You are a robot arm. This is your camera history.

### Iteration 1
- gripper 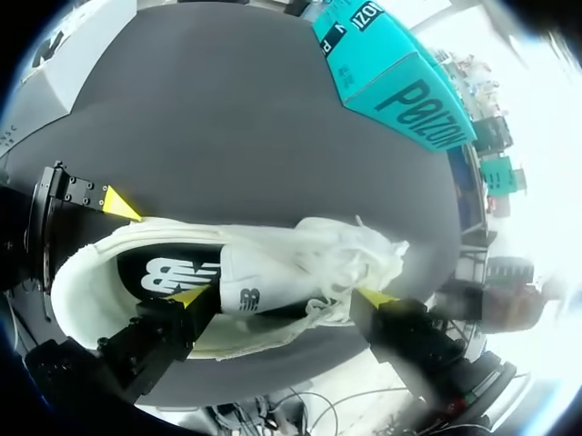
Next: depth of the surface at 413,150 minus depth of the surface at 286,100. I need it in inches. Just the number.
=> 5.0
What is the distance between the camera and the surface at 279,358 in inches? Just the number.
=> 7.1

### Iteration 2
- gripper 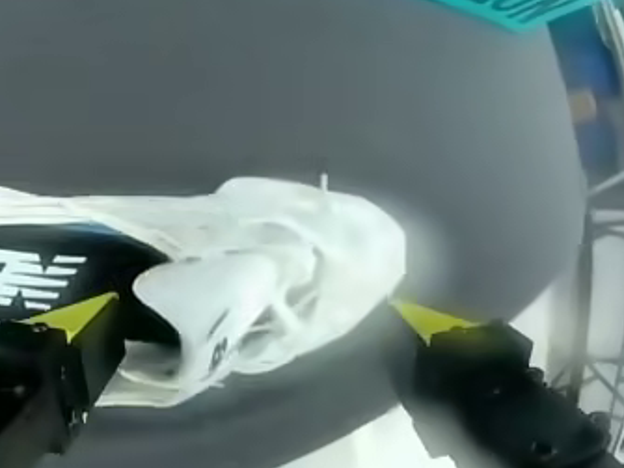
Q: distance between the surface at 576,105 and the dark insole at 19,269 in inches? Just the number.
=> 102.2
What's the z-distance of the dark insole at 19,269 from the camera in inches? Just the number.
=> 5.4

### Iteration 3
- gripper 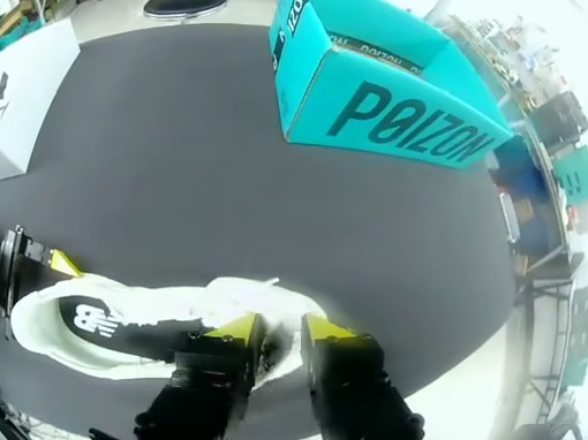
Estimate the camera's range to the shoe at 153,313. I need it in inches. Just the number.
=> 7.2
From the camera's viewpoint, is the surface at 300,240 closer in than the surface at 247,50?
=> yes
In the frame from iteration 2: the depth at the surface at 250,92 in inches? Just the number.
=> 9.7
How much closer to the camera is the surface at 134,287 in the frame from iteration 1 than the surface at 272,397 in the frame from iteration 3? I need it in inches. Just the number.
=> 4.9
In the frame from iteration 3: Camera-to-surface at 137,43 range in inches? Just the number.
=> 11.6
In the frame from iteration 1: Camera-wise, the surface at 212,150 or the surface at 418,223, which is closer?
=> surface at 212,150
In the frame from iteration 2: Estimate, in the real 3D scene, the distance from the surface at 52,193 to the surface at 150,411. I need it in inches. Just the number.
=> 5.7
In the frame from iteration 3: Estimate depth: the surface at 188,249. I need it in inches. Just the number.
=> 9.7
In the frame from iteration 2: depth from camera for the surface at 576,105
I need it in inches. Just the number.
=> 75.1
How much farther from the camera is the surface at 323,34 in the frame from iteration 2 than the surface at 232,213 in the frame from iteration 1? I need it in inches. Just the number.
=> 4.0
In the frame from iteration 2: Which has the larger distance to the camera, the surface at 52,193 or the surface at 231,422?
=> surface at 231,422
